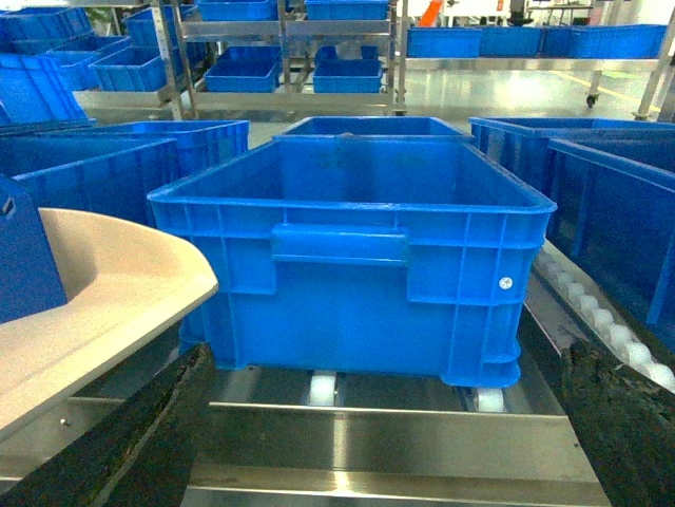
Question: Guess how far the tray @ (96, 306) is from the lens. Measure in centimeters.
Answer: 29.0cm

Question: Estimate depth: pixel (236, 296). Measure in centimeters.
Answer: 35.3cm

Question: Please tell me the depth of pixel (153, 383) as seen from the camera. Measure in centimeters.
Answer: 8.3cm

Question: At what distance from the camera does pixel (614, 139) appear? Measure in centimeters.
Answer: 70.9cm

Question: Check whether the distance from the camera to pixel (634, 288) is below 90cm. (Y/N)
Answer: Y

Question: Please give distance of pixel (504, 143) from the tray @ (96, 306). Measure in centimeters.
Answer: 75.4cm

